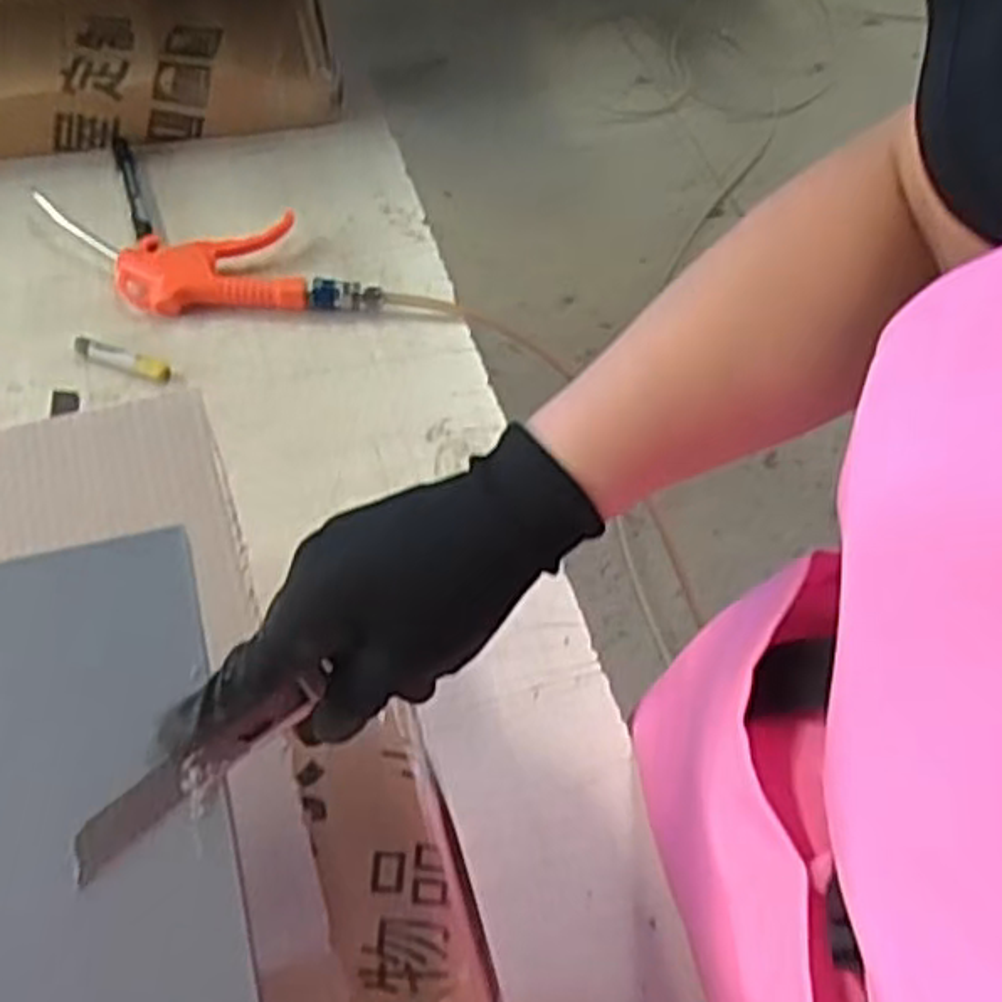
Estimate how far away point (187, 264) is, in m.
0.787
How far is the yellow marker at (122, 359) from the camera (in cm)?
74.4
